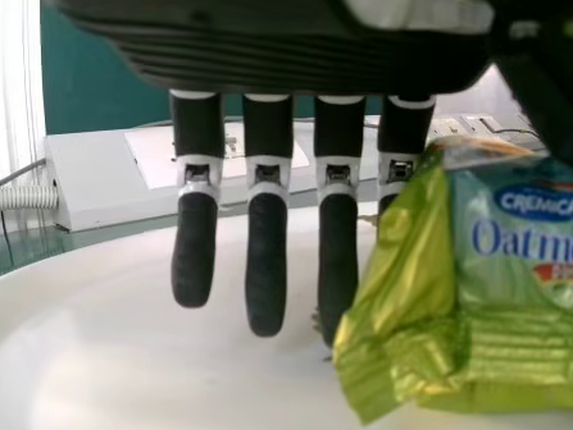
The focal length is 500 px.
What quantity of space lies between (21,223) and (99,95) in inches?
6.10

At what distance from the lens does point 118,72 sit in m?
0.502

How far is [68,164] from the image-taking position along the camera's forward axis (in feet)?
1.435

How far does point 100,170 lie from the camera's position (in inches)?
17.34

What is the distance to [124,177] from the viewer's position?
441 mm

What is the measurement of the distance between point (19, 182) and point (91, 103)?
111 millimetres

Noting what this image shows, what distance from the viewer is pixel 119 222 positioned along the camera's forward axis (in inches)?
16.63

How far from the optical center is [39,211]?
43.0cm

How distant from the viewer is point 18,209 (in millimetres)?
419

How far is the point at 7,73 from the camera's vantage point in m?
0.440

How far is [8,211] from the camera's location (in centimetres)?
41.4

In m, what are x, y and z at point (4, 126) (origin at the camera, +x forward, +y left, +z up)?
(0.441, 0.276, 0.084)

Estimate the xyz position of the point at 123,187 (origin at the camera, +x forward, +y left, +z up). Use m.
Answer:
(0.434, 0.145, 0.024)

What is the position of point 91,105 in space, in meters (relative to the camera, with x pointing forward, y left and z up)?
(0.485, 0.200, 0.111)
